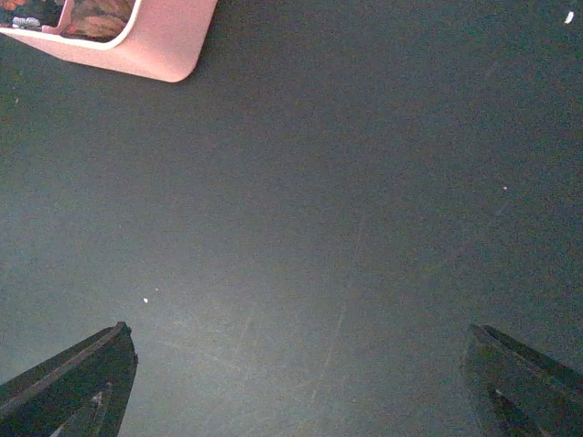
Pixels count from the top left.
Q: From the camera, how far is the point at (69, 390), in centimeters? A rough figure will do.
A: approx. 7cm
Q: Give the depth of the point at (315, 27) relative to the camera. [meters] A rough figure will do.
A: approx. 0.29m
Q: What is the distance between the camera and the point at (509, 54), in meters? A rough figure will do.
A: approx. 0.23m
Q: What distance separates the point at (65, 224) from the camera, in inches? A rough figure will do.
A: approx. 15in
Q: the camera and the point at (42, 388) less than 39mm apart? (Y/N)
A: N
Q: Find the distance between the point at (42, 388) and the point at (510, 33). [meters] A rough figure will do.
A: approx. 0.30m
